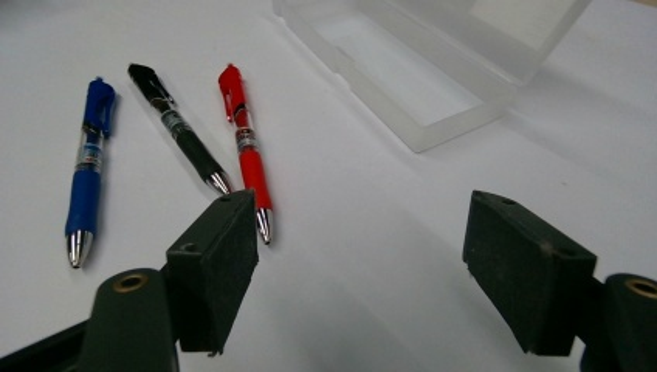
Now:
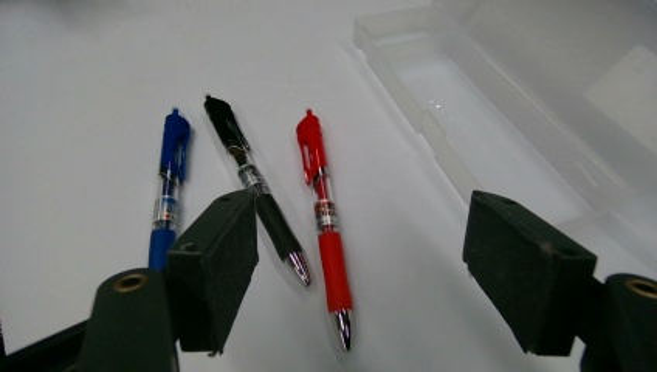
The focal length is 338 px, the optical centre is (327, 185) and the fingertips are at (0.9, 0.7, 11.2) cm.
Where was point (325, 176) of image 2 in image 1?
[246, 111]
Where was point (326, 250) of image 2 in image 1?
[246, 165]
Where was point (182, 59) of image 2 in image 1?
[106, 40]
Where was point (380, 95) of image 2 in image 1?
[299, 48]
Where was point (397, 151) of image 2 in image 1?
[315, 88]
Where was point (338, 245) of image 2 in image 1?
[258, 162]
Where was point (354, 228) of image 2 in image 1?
[275, 152]
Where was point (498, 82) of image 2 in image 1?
[405, 25]
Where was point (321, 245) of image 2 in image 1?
[241, 162]
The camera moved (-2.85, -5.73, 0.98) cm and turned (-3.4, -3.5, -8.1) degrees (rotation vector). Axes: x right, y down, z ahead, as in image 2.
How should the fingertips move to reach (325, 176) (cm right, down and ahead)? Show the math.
Match in image 1: (246, 111)
Lens distortion: small
With the camera's turn undone = (246, 111) rotated by (3.4, 3.5, 8.1) degrees = (279, 81)
Shift in y = 81 - 176 = -95 px
Pixels from centre = 81 - 185 = -104 px
Depth = (focal length · move down - pixels from centre · move ahead) / shift = (338 · (-5.73) - (-104) · 0.98) / (-95) = (-1936.74 - (-101.92)) / (-95) = -1834.82 / (-95) = 19.3 cm
Right of the camera = (x - centre x) · depth / focal length = (325 - 327) · 19.3 / 338 = -0.1 cm
Down from the camera = (y - centre y) · depth / focal length = (176 - 185) · 19.3 / 338 = -0.5 cm
From the fingertips = (right, down, depth) - fingertips = (-0.1, -0.5, 19.3) - (0.9, 0.7, 11.2) = (-1.0, -1.2, 8.1) cm
Between the fingers? no
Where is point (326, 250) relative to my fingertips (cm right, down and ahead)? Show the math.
Match in image 1: (246, 165)
Lens distortion: small
With the camera's turn undone = (246, 165) rotated by (3.4, 3.5, 8.1) degrees = (272, 135)
Shift in y = 135 - 250 = -115 px
Pixels from centre = 135 - 185 = -50 px
Depth = (focal length · move down - pixels from centre · move ahead) / shift = (338 · (-5.73) - (-50) · 0.98) / (-115) = (-1936.74 - (-49)) / (-115) = -1887.74 / (-115) = 16.4 cm
Right of the camera = (x - centre x) · depth / focal length = (326 - 327) · 16.4 / 338 = 0.0 cm
Down from the camera = (y - centre y) · depth / focal length = (250 - 185) · 16.4 / 338 = 3.2 cm
From the fingertips = (right, down, depth) - fingertips = (0.0, 3.2, 16.4) - (0.9, 0.7, 11.2) = (-0.9, 2.5, 5.2) cm
Between the fingers? no
